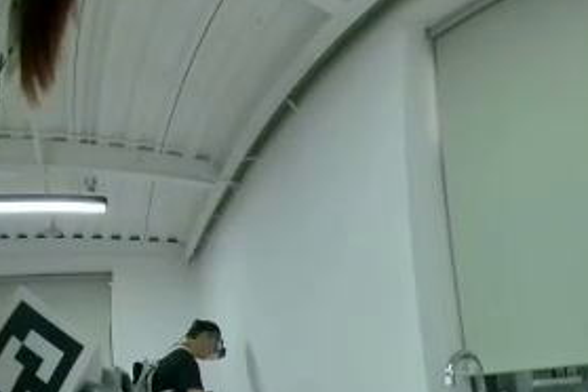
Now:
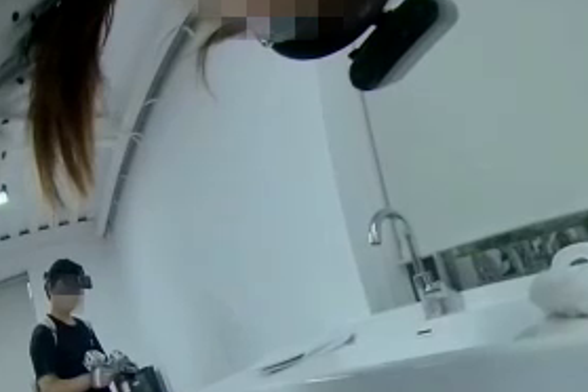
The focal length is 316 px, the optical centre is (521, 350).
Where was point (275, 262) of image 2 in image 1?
[350, 351]
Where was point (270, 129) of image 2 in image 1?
[360, 231]
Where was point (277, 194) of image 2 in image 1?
[360, 293]
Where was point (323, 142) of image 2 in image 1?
[408, 259]
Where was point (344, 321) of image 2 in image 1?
out of view
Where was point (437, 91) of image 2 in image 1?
[515, 224]
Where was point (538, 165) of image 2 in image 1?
out of view
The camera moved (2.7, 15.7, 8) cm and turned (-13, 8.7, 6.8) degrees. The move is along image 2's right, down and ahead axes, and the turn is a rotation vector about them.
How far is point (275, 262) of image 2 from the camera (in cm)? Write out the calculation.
In image 1: (350, 351)
Lens distortion: too large to triangulate
Depth ≈ 92.2 cm
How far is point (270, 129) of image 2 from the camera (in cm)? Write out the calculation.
In image 1: (360, 231)
Lens distortion: too large to triangulate
Depth ≈ 75.9 cm
